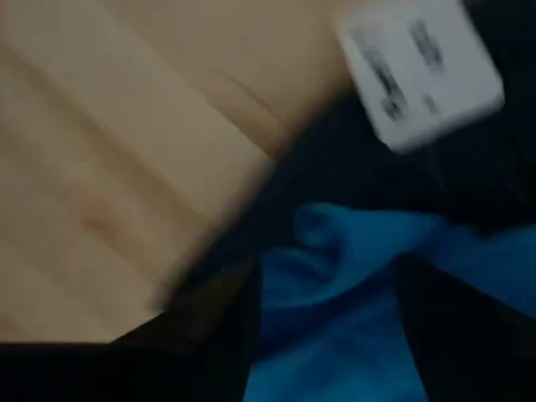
In the approach direction, what's the distance between the fingertips and the white tag? -> 42 millimeters
Sideways, where's the white tag compared to the fingertips? -> right by 24 millimeters
